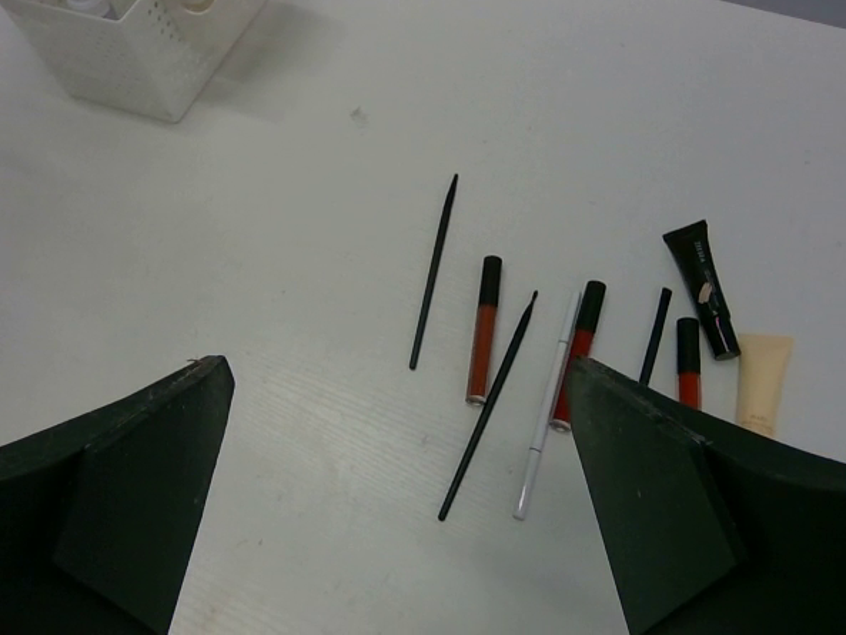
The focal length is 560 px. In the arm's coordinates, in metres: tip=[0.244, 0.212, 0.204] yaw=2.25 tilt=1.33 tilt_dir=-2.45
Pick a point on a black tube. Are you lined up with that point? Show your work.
Black tube: at (689, 246)
Going straight down, the gripper lands at: (417, 486)
Error right in the picture ≈ 0.190 m
Error up in the picture ≈ 0.153 m
Picture right, in the arm's axes = (cos(yaw), sin(yaw)) = (cos(2.25), sin(2.25)) = (-0.628, 0.778)
Picture up, in the arm's axes = (-sin(yaw), cos(yaw)) = (-0.778, -0.628)
Move = error right × picture right + error up × picture up = 0.190 × (-0.628, 0.778) + 0.153 × (-0.778, -0.628) = (-0.238, 0.052) m
Goal = tip + move = (0.244, 0.212) + (-0.238, 0.052) = (0.006, 0.264) m
Length of the move = √((-0.238)² + 0.052²) = 0.244 m
Lined up (within 0.02 m)? 0.244 ≥ 0.02, so no
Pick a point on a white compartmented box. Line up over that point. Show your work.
White compartmented box: at (147, 63)
Going straight down, the gripper lands at: (417, 486)
Error right in the picture ≈ -0.195 m
Error up in the picture ≈ 0.295 m
Picture right, in the arm's axes = (cos(yaw), sin(yaw)) = (cos(2.25), sin(2.25)) = (-0.628, 0.778)
Picture up, in the arm's axes = (-sin(yaw), cos(yaw)) = (-0.778, -0.628)
Move = error right × picture right + error up × picture up = -0.195 × (-0.628, 0.778) + 0.295 × (-0.778, -0.628) = (-0.107, -0.337) m
Goal = tip + move = (0.244, 0.212) + (-0.107, -0.337) = (0.137, -0.125) m
Length of the move = √((-0.107)² + (-0.337)²) = 0.354 m
Lined up before the move (within 0.02 m)? 0.354 ≥ 0.02, so no
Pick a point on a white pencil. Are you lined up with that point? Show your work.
White pencil: at (552, 384)
Going straight down, the gripper lands at: (417, 486)
Error right in the picture ≈ 0.087 m
Error up in the picture ≈ 0.060 m
Picture right, in the arm's axes = (cos(yaw), sin(yaw)) = (cos(2.25), sin(2.25)) = (-0.628, 0.778)
Picture up, in the arm's axes = (-sin(yaw), cos(yaw)) = (-0.778, -0.628)
Move = error right × picture right + error up × picture up = 0.087 × (-0.628, 0.778) + 0.060 × (-0.778, -0.628) = (-0.101, 0.030) m
Goal = tip + move = (0.244, 0.212) + (-0.101, 0.030) = (0.143, 0.242) m
Length of the move = √((-0.101)² + 0.030²) = 0.105 m
Lined up (within 0.02 m)? 0.105 ≥ 0.02, so no
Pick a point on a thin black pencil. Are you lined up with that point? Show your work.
Thin black pencil: at (524, 320)
Going straight down, the gripper lands at: (417, 486)
Error right in the picture ≈ 0.073 m
Error up in the picture ≈ 0.104 m
Picture right, in the arm's axes = (cos(yaw), sin(yaw)) = (cos(2.25), sin(2.25)) = (-0.628, 0.778)
Picture up, in the arm's axes = (-sin(yaw), cos(yaw)) = (-0.778, -0.628)
Move = error right × picture right + error up × picture up = 0.073 × (-0.628, 0.778) + 0.104 × (-0.778, -0.628) = (-0.127, -0.009) m
Goal = tip + move = (0.244, 0.212) + (-0.127, -0.009) = (0.117, 0.203) m
Length of the move = √((-0.127)² + (-0.009)²) = 0.127 m
Lined up (within 0.02 m)? 0.127 ≥ 0.02, so no
